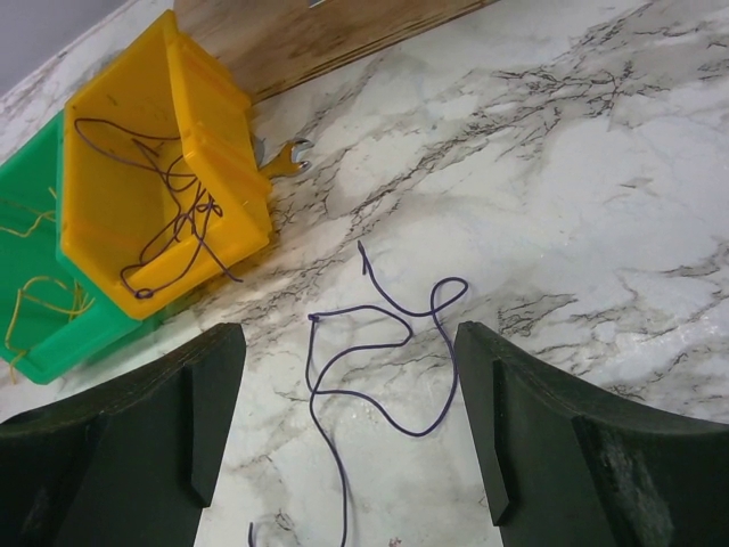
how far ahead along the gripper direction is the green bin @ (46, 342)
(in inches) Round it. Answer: 4 inches.
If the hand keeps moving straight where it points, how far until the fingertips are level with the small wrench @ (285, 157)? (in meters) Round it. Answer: 0.21 meters along the approach axis.
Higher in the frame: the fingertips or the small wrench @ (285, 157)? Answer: In the frame, the small wrench @ (285, 157) appears higher than the fingertips.
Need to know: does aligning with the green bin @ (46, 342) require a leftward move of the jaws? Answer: Yes
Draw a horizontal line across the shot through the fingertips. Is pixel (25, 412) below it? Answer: Yes.
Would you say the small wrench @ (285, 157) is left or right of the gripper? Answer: For the small wrench @ (285, 157), it's left.
